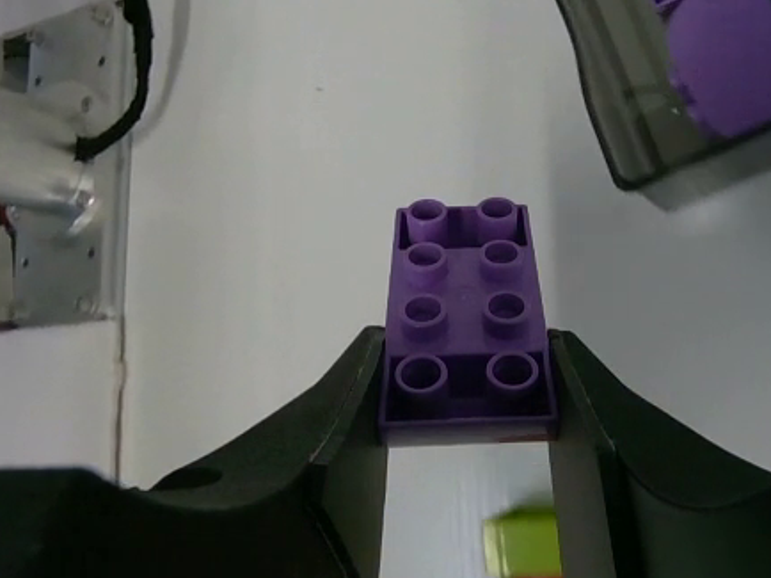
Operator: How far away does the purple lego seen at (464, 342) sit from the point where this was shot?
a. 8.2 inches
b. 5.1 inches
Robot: b.
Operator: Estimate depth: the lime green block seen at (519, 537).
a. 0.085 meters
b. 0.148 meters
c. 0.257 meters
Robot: c.
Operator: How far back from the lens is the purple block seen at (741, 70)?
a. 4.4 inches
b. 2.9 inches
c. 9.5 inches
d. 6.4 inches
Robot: c.
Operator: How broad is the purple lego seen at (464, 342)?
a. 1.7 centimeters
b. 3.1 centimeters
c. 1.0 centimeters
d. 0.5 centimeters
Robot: b.
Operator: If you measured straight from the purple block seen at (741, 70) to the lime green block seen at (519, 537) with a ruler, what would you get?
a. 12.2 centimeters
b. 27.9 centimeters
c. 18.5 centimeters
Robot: c.
